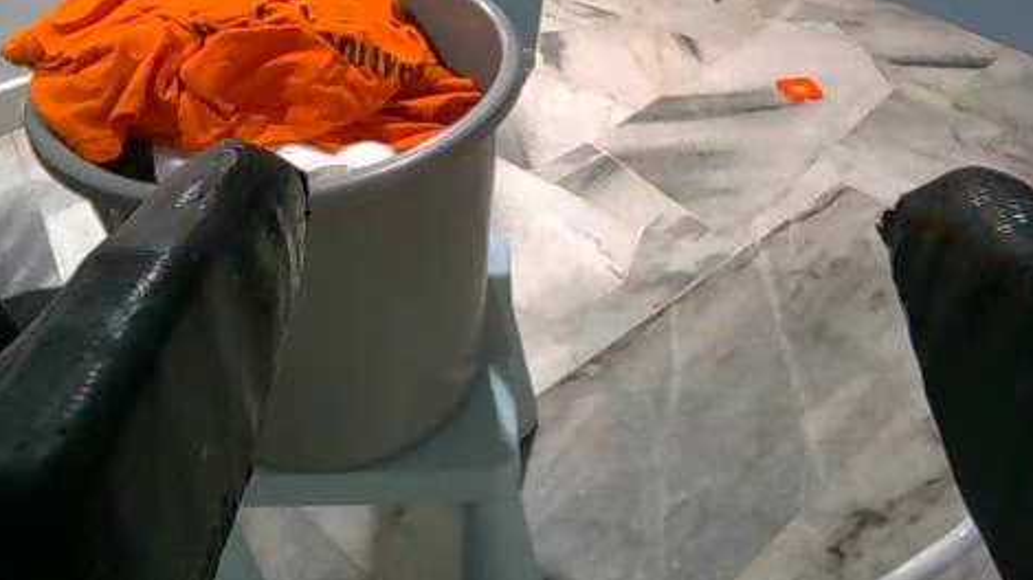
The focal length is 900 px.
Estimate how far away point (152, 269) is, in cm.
7.1
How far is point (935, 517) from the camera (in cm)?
100.0
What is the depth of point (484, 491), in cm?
71.3
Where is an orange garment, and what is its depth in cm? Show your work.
Position in the image: (187, 47)
Edge pixels: (7, 58), (425, 39)
Size in pixels = sqrt((425 - 7)^2 + (58 - 39)^2) = 418 px
Actual size: about 27.9 cm
Depth = focal length * actual size / size in pixels = 900 * 27.9 / 418 = 60.1 cm
